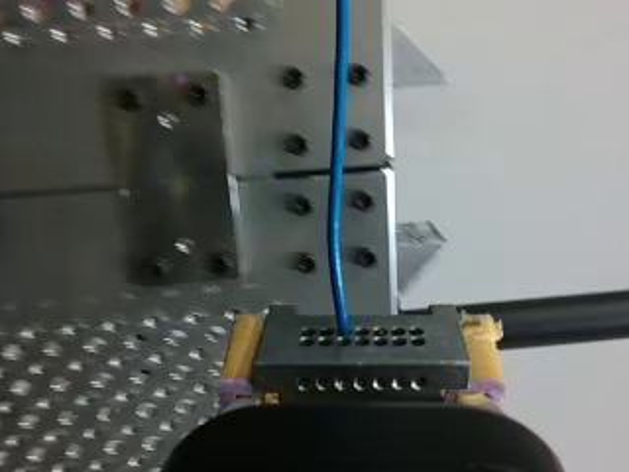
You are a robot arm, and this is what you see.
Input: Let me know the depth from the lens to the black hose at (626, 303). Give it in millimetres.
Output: About 341 mm from the camera.
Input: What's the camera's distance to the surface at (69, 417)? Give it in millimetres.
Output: Roughly 321 mm.
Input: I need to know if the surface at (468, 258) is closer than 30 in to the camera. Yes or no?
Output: Yes.
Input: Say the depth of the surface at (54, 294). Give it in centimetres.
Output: 30.1 cm from the camera.
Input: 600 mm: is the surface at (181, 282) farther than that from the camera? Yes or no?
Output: No.
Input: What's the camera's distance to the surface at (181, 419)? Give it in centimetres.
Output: 31.9 cm from the camera.
